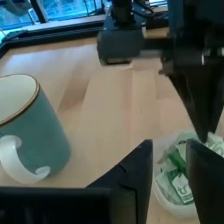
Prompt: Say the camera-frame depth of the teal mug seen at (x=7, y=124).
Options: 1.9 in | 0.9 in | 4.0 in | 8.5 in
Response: 8.5 in

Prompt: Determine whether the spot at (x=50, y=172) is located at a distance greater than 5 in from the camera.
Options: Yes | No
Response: Yes

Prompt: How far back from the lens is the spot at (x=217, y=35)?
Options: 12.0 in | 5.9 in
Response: 5.9 in

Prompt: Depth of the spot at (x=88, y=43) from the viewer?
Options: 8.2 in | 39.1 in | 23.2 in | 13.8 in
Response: 23.2 in

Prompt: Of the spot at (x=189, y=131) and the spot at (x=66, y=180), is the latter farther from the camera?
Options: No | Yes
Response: Yes

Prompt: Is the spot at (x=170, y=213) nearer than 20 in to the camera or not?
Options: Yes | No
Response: Yes

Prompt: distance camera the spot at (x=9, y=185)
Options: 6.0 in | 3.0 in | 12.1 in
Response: 12.1 in

